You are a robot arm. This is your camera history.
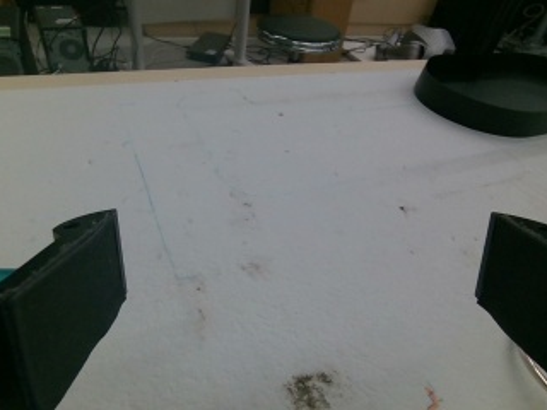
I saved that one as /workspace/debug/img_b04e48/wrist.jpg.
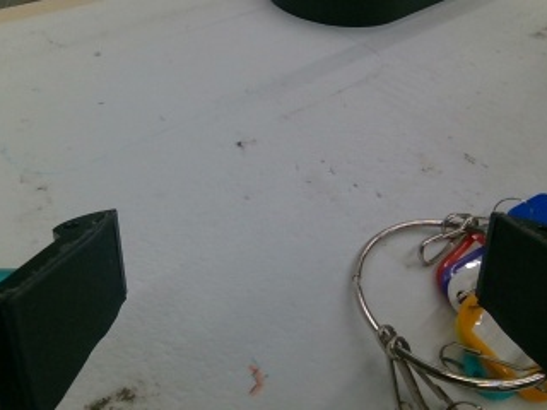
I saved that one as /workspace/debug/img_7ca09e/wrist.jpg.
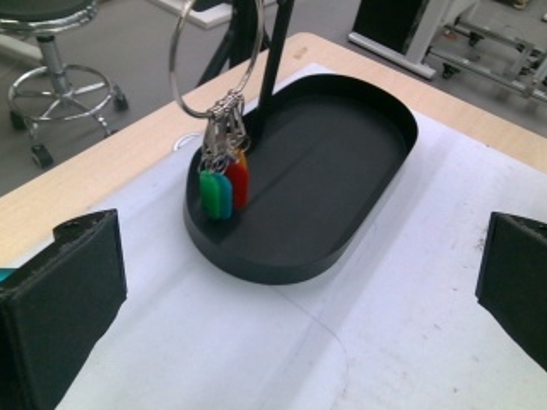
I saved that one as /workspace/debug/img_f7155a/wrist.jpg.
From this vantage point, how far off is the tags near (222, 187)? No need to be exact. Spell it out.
Two hundred ninety-one millimetres.

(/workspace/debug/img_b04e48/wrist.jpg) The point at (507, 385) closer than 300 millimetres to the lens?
Yep.

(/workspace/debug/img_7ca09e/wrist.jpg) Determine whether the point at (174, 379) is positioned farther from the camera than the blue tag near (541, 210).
Nope.

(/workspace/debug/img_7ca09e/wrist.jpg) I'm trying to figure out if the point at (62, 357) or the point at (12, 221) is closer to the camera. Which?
The point at (62, 357).

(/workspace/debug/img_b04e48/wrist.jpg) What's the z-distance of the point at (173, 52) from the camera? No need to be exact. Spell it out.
Two thousand two hundred thirty-five millimetres.

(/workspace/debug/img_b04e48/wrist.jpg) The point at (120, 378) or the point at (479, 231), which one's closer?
The point at (120, 378).

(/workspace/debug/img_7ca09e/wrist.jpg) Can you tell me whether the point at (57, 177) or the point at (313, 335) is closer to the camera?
The point at (313, 335).

